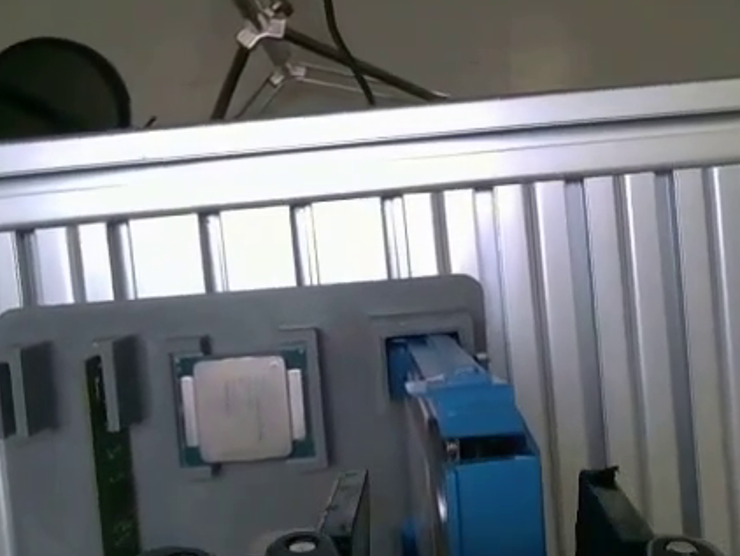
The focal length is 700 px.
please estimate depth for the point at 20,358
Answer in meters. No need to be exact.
0.28 meters
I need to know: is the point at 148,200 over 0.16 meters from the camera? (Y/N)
Y
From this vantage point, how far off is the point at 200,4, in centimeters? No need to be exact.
112 centimeters
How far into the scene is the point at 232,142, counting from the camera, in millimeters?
306 millimeters
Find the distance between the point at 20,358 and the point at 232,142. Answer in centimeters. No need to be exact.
12 centimeters
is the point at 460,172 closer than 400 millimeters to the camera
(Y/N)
Y
